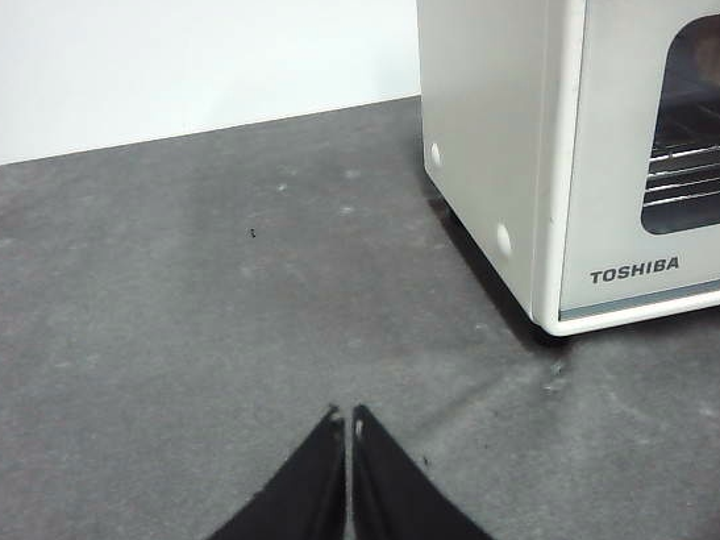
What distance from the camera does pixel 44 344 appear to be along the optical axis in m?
0.365

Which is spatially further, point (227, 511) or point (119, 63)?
point (119, 63)

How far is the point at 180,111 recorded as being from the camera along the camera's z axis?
68.6 centimetres

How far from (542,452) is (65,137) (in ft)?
2.065

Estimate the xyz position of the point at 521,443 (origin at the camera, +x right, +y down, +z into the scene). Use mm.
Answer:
(71, 76, 262)

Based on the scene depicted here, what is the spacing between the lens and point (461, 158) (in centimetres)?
35.2

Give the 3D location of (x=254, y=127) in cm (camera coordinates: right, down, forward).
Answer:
(-12.2, -16.5, 69.2)

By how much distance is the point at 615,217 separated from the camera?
25.3 centimetres

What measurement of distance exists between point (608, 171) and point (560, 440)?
4.55 inches

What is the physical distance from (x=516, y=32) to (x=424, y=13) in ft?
0.482

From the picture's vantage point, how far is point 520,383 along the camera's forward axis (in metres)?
0.293

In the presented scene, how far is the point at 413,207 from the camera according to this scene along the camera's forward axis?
18.58 inches

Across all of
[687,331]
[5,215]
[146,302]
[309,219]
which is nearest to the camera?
[687,331]

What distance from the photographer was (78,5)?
0.612 metres

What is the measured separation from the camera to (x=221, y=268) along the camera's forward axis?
1.388 feet

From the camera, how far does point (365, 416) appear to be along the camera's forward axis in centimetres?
10.9

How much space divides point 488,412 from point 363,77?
1.706 ft

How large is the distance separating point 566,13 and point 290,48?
1.689 ft

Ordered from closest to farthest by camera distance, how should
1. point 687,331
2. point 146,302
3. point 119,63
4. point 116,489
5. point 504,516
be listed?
point 504,516
point 116,489
point 687,331
point 146,302
point 119,63

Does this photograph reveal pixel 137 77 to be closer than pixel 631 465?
No

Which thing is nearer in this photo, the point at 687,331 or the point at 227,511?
the point at 227,511

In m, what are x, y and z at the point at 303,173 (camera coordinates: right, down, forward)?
(-0.053, -0.090, 0.557)

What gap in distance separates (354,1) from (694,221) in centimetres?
50.2
